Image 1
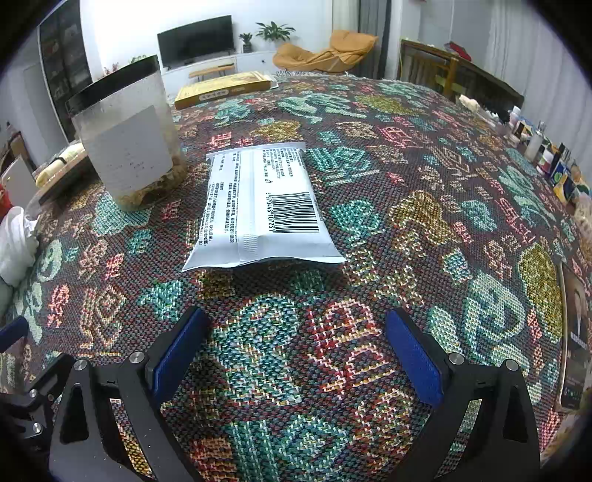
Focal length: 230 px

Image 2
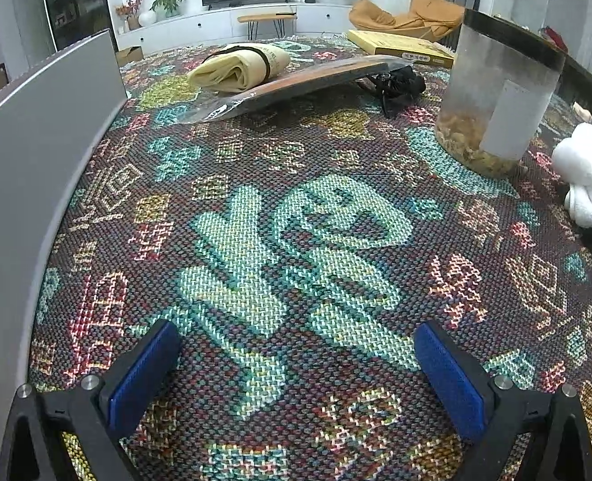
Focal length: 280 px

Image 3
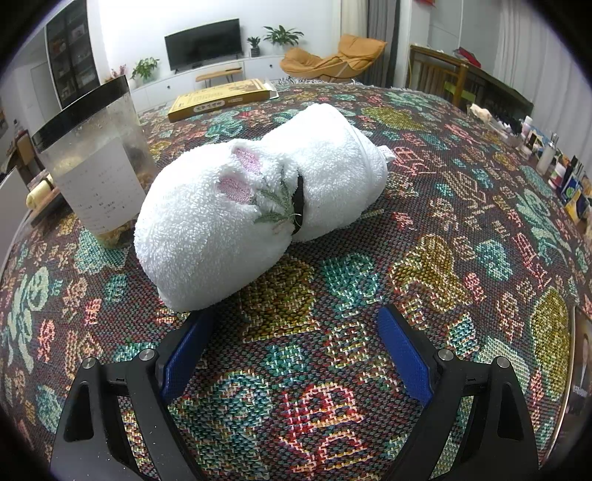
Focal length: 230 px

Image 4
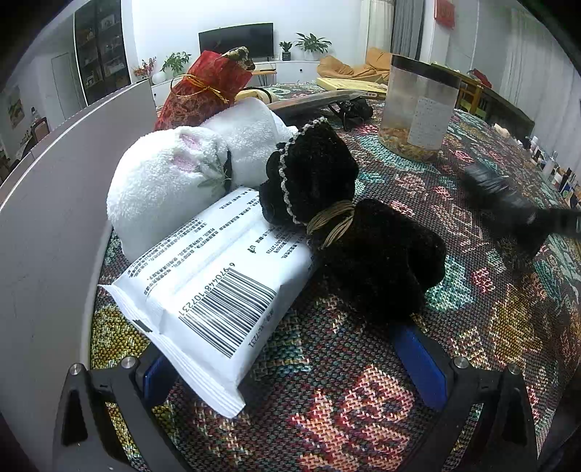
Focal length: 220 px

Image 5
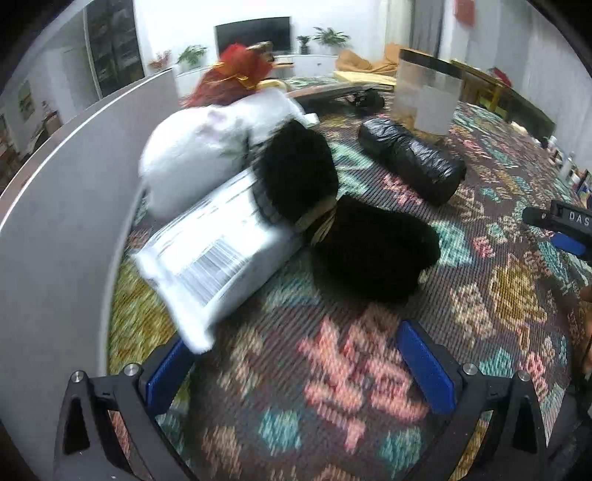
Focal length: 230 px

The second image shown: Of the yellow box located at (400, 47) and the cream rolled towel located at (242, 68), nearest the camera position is the cream rolled towel.
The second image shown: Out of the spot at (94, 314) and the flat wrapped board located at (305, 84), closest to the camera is the spot at (94, 314).
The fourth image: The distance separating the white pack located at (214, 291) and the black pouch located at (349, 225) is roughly 0.063 m.
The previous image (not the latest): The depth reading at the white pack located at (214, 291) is 0.086 m.
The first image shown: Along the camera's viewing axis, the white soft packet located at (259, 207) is 0.131 m out.
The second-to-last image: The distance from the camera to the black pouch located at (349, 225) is 0.096 m.
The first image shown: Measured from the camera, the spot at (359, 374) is 0.098 m away.
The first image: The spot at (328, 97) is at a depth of 0.331 m.
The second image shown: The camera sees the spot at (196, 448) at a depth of 0.081 m.
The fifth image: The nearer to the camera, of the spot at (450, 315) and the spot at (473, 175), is the spot at (450, 315).
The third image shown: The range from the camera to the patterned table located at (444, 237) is 0.150 m.
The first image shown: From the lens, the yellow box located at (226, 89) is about 0.342 m away.
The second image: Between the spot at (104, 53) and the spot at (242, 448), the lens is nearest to the spot at (242, 448).
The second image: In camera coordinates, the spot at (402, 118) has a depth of 0.227 m.
